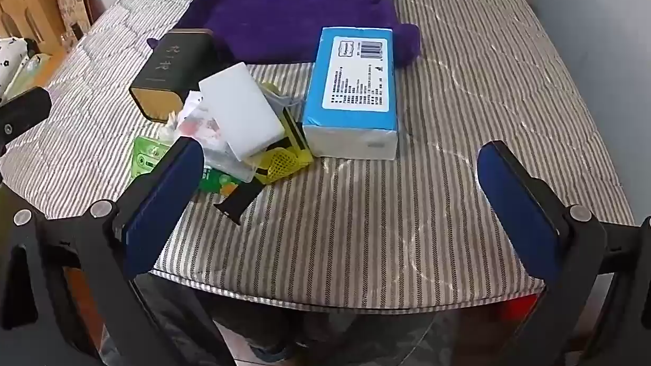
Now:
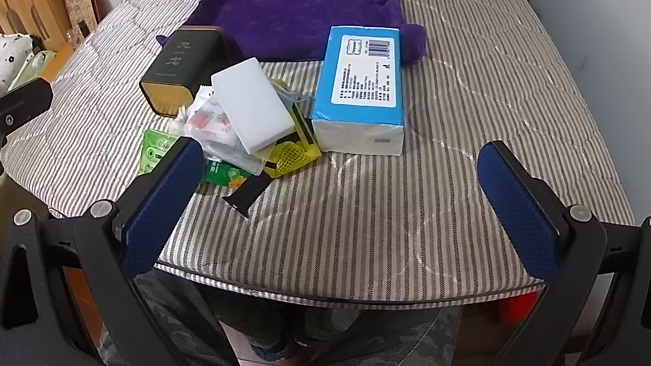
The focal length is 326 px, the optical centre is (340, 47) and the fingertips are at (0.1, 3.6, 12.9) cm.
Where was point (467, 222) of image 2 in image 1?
[463, 228]
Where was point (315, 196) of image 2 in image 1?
[308, 202]
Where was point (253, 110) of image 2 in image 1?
[242, 115]
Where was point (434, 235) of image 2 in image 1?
[430, 241]
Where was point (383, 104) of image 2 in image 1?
[375, 108]
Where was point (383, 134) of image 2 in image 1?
[376, 139]
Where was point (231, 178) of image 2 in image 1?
[222, 185]
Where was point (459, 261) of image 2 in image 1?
[454, 267]
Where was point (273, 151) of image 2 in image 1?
[264, 158]
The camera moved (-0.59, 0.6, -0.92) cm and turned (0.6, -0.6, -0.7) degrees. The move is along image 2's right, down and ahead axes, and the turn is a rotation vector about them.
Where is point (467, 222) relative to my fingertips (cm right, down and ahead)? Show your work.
Match in image 1: (463, 228)
Lens distortion: too large to triangulate
Depth: about 26.5 cm
Right of the camera: about 12.2 cm
Down from the camera: about 16.9 cm
From the fingertips = (right, down, depth) - fingertips = (12.2, 16.9, 26.5) - (0.1, 3.6, 12.9) = (12.1, 13.3, 13.6) cm
Between the fingers? no
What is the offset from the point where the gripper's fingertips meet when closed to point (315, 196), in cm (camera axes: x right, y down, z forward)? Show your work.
Match in image 1: (308, 202)
Lens distortion: too large to triangulate
Depth: about 29.7 cm
Right of the camera: about -2.5 cm
Down from the camera: about 14.7 cm
From the fingertips = (right, down, depth) - fingertips = (-2.5, 14.7, 29.7) - (0.1, 3.6, 12.9) = (-2.6, 11.1, 16.8) cm
Between the fingers? no
